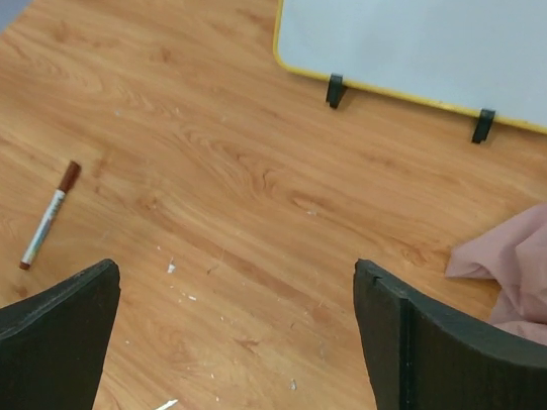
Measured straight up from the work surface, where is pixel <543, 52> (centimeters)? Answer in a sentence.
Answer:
It's 8.3 cm up.
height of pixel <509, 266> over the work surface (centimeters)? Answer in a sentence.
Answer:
It's 4.8 cm up.
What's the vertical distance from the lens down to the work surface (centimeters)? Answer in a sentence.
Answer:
It's 42.3 cm up.
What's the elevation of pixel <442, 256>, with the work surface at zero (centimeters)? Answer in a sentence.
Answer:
It's 0.0 cm up.
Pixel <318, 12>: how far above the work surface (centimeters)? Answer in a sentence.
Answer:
It's 8.2 cm up.
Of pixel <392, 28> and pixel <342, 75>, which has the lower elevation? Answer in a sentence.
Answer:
Pixel <342, 75> is lower.
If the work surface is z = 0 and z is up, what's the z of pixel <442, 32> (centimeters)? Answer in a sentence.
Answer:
It's 8.4 cm up.
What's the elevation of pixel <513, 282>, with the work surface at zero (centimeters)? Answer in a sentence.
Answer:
Its height is 4.3 cm.
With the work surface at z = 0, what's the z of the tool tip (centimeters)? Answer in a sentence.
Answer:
The drop is 28.2 cm.
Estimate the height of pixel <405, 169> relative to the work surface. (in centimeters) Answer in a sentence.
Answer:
It's 0.0 cm up.
